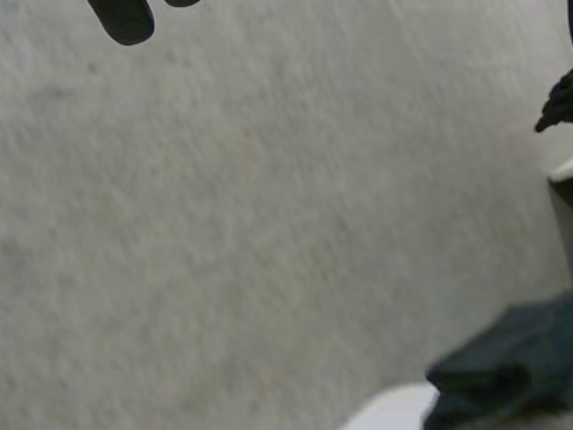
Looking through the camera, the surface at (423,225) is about 112.9 cm away.
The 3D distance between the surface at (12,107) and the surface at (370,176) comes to 61.4 cm.
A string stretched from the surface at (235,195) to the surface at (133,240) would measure 17.4 cm.
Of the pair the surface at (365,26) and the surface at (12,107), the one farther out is the surface at (365,26).
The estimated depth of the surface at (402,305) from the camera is 102.0 cm.
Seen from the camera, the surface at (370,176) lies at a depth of 105.6 cm.
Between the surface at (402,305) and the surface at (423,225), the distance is 19.2 cm.
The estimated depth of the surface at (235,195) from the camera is 83.9 cm.
